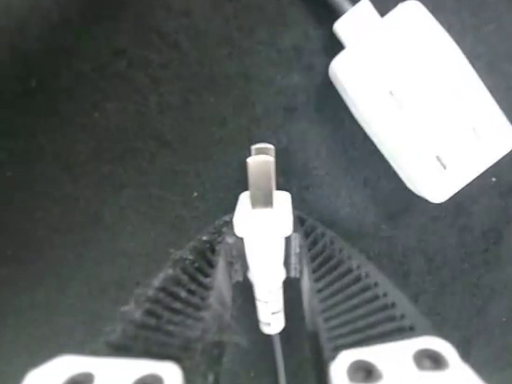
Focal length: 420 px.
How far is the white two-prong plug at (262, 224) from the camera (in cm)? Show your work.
Actual size: about 5.7 cm
Edges: (262, 144), (262, 331)
Apparent size = 331 - 144 = 187 px
Depth = focal length * actual size / apparent size = 420 * 5.7 / 187 = 12.8 cm
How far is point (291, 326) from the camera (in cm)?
14.5
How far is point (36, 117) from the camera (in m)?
0.122
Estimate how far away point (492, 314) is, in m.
0.153
